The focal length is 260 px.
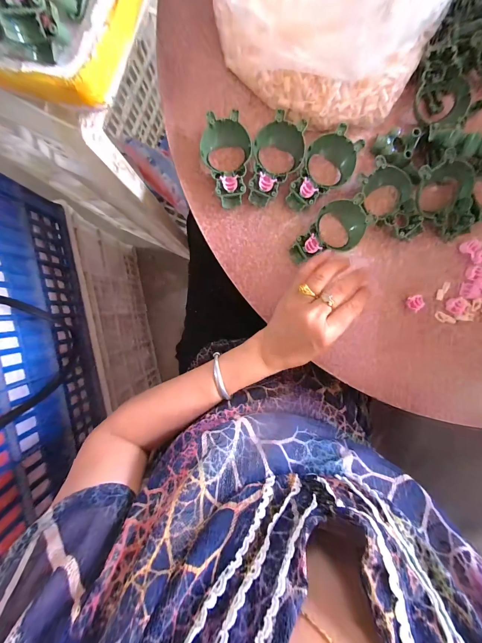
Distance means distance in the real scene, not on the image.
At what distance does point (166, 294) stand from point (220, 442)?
41.04 inches

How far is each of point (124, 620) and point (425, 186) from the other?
491mm

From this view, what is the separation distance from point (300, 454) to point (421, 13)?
1.330ft

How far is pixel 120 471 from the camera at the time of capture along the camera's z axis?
259 mm

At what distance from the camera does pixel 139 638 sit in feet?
0.428

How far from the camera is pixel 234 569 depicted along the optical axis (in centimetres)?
16.2

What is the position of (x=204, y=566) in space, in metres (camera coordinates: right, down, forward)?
(-0.022, 0.150, 0.158)

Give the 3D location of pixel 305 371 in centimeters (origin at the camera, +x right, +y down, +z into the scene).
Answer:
(9.7, 7.5, 38.7)

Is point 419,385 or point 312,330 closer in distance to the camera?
point 312,330

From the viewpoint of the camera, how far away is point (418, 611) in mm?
136

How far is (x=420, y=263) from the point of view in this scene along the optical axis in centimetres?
33.0

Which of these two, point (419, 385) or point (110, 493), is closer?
point (110, 493)

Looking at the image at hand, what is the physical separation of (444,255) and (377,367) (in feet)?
0.549

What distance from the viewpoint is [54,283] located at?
0.577 metres

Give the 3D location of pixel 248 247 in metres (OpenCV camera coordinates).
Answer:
(0.010, -0.095, 0.332)

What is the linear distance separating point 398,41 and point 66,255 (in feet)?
2.310

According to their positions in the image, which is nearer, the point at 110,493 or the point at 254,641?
the point at 254,641

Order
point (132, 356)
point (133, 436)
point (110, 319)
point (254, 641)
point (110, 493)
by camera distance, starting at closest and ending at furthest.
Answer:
point (254, 641), point (110, 493), point (133, 436), point (110, 319), point (132, 356)

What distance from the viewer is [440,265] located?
0.332m

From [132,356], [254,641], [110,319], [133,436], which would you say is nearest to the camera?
[254,641]

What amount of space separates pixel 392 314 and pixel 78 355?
0.652 meters

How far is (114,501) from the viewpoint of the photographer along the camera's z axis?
220 mm

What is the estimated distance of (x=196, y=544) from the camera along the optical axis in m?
0.165
